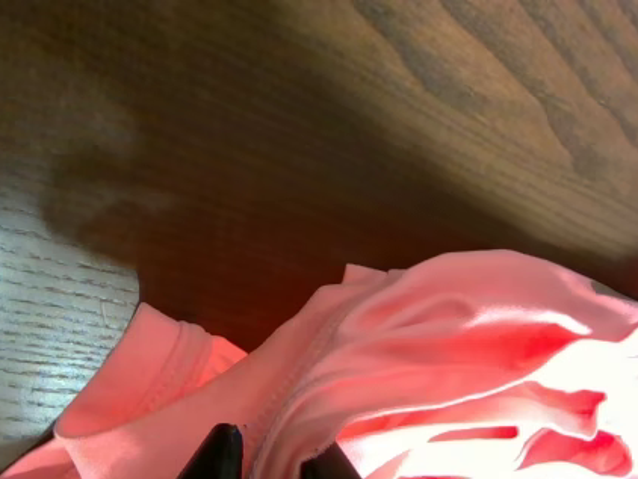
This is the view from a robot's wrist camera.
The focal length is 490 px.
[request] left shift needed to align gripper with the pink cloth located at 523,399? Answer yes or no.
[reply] no
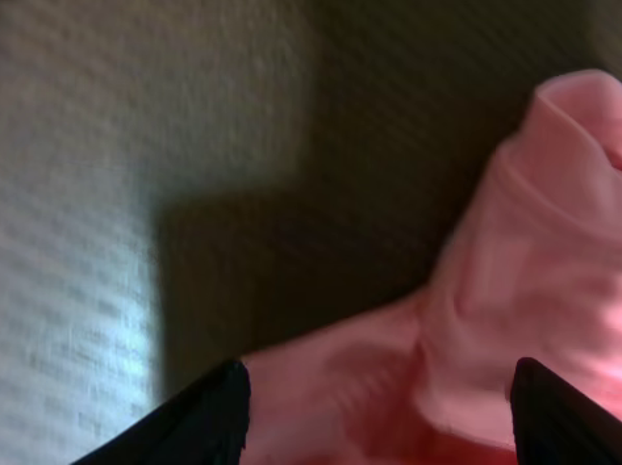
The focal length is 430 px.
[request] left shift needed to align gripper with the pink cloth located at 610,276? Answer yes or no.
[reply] no
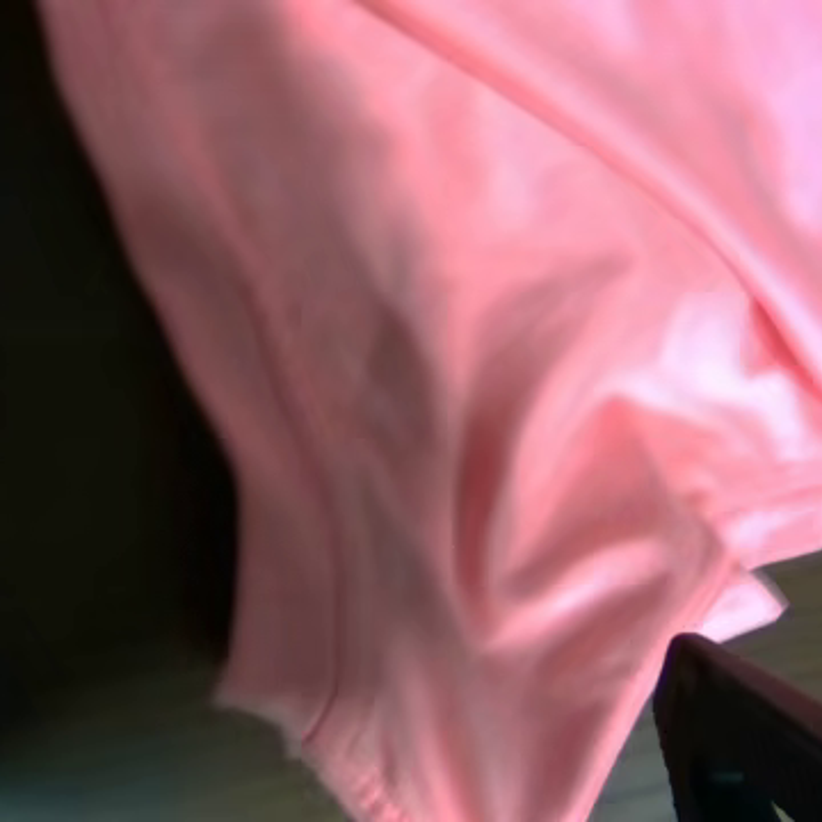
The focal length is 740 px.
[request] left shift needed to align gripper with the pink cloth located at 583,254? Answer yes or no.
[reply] no
